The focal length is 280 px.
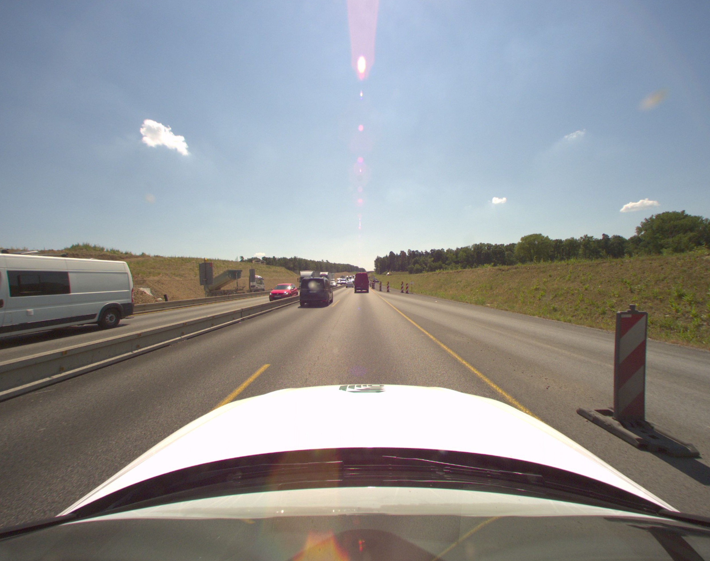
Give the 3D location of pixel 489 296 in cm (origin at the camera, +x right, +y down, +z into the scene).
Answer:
(1085, 125, 2205)

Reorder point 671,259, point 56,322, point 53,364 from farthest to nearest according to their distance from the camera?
point 671,259
point 56,322
point 53,364

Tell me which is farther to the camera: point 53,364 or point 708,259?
point 708,259

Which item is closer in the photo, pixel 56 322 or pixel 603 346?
pixel 603 346

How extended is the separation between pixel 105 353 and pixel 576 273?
21051 mm

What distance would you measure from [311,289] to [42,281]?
34.1ft

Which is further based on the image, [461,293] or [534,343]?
[461,293]

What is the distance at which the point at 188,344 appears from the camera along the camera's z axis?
6.97m

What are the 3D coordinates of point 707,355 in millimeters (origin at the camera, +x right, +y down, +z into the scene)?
(6822, 1440, 5255)

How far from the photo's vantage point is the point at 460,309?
14420 millimetres

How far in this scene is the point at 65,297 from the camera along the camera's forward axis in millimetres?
8480

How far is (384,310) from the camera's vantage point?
14.5 m

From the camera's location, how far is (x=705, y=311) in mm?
8645

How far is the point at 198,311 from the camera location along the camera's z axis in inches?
612

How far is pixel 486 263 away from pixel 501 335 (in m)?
27.2

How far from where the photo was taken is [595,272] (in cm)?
1504

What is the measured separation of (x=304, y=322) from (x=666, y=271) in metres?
15.2

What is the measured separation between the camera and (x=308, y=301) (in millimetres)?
16032

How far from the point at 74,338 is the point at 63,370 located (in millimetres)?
5211

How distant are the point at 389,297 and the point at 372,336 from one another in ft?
58.1

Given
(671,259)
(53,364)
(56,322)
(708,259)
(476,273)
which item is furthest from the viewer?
(476,273)

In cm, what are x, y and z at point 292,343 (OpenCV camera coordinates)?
(-154, 154, 682)

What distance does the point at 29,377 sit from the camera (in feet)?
13.4
